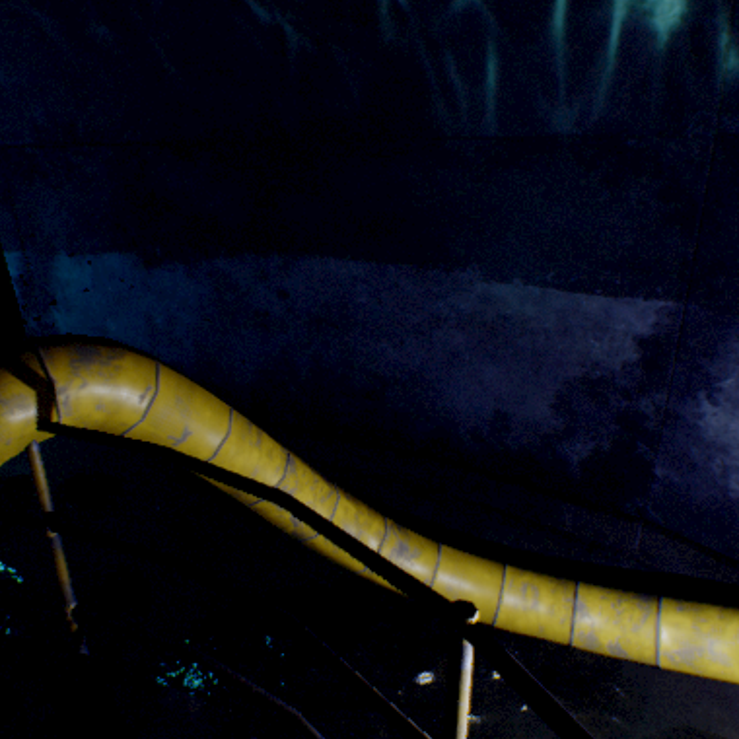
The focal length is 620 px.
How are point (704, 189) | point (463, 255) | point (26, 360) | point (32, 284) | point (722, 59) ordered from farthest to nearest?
point (32, 284) → point (463, 255) → point (704, 189) → point (722, 59) → point (26, 360)

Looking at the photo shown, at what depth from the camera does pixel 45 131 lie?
17.4 feet

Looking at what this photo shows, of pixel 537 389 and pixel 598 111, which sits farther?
pixel 537 389

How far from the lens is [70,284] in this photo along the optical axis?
5920 mm

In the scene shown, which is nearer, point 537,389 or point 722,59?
point 722,59

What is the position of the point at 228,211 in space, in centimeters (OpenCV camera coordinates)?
(-121, -134, 529)

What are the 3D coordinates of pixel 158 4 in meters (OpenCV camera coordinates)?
(-1.46, -2.50, 4.33)

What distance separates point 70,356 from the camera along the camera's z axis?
99.3 inches

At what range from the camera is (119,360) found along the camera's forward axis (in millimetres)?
2674

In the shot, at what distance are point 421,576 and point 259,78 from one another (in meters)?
3.68

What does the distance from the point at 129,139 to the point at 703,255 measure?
14.4 ft

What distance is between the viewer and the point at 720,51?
3261mm

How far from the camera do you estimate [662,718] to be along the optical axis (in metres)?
3.54

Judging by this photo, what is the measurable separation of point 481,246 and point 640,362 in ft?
4.39

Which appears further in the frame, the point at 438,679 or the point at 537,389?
the point at 537,389

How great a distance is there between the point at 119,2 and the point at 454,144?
2.53m

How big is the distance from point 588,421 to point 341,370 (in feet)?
6.82

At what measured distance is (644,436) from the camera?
429 centimetres

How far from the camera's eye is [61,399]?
2465 mm

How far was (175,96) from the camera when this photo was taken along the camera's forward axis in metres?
4.87

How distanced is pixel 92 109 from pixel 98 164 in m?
0.45

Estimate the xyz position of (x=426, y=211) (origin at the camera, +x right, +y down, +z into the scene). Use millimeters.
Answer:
(406, -1152, 4629)

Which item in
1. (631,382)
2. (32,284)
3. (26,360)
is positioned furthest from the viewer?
(32,284)
